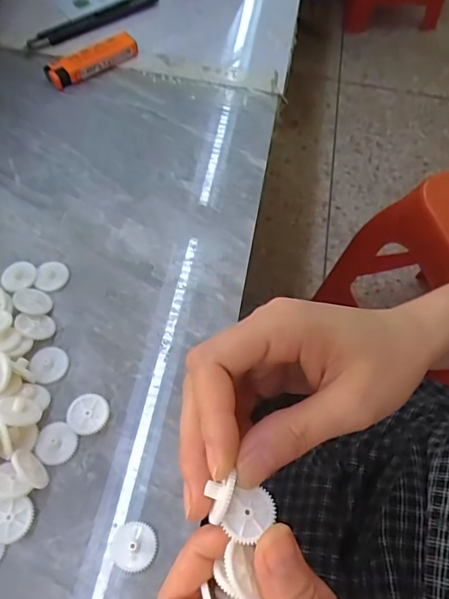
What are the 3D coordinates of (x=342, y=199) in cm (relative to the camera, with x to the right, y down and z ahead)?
(35.6, -30.1, 139.2)

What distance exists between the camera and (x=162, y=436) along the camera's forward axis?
0.250 meters

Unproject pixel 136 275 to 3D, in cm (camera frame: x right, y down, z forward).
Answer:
(-5.8, -1.6, 30.1)

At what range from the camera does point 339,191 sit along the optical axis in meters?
1.410

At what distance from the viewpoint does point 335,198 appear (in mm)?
1391

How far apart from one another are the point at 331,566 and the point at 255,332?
0.720 ft

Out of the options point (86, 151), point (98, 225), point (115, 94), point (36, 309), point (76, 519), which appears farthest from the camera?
point (115, 94)

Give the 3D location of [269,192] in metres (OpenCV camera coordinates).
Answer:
(0.133, -0.318, 1.371)

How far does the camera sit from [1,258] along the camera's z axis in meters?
0.302

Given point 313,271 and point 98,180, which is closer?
point 98,180

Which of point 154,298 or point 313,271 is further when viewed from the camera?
point 313,271

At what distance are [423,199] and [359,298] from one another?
0.509 m

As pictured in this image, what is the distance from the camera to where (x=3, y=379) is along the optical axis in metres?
0.242

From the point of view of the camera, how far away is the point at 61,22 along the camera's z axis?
0.431 meters

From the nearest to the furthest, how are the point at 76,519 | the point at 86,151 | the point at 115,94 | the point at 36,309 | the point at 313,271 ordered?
the point at 76,519 → the point at 36,309 → the point at 86,151 → the point at 115,94 → the point at 313,271

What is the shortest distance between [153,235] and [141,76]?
0.581 feet

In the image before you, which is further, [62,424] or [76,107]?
[76,107]

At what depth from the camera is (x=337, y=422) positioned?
7.49 inches

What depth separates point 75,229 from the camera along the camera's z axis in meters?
0.317

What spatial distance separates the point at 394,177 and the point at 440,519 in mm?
1352

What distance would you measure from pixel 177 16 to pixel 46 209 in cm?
26.4

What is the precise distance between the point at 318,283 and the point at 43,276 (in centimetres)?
102.3

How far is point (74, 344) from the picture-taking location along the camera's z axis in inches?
10.85
